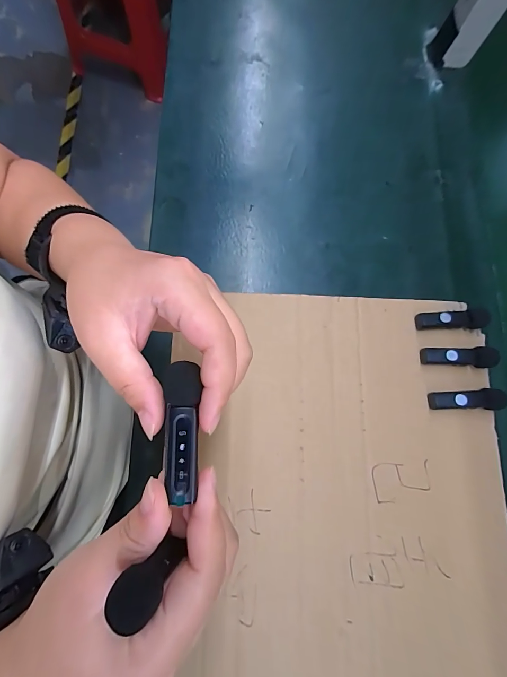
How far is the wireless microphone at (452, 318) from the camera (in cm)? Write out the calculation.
Edge pixels: (414, 323), (490, 318)
Physical size parallel to the image plane ≈ 7.2 cm
Apparent size = √((490 − 414)² + (323 − 318)²) = 76 px
Focal length ≈ 320 px
Distance from the camera = focal length × physical size ÷ apparent size = 320 × 7.2 ÷ 76 = 30.3 cm
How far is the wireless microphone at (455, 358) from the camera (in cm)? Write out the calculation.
Edge pixels: (419, 357), (500, 357)
Physical size parallel to the image plane ≈ 7.5 cm
Apparent size = 500 − 419 = 81 px
Distance from the camera = focal length × physical size ÷ apparent size = 320 × 7.5 ÷ 81 = 29.6 cm
